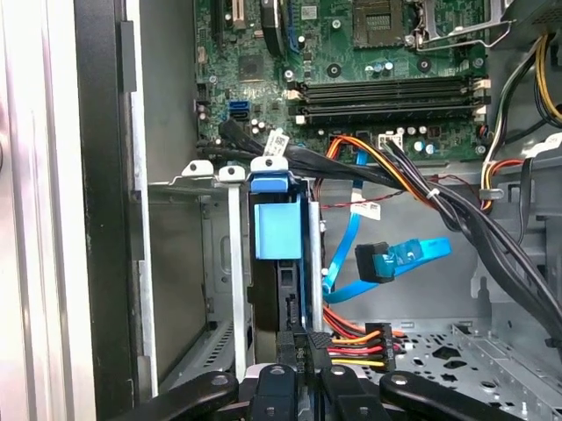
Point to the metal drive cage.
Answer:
(229, 262)

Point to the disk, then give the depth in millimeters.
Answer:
(277, 229), 162 millimeters

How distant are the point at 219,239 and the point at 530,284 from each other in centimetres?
23.4

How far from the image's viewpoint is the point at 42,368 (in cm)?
34.8

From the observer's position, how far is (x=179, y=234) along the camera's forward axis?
0.263 meters

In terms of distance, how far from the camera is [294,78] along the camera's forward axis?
0.298m

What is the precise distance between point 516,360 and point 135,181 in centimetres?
27.9

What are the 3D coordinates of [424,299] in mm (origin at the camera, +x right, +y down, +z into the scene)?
(131, 77, 312)

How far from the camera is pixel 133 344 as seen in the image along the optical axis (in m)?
0.156

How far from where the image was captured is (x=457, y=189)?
0.970ft

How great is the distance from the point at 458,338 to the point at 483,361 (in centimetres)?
4.0

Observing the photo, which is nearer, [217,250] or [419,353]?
[419,353]

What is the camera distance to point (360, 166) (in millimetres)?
250

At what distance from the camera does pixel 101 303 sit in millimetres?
153

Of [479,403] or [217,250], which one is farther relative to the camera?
[217,250]

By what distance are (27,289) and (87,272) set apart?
0.261 meters

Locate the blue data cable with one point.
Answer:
[414, 254]

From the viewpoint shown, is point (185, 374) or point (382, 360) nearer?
point (382, 360)

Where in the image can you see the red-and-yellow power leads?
[351,338]

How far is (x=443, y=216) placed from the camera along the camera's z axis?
0.237 meters

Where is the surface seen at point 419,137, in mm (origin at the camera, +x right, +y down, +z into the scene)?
(116, -64, 288)
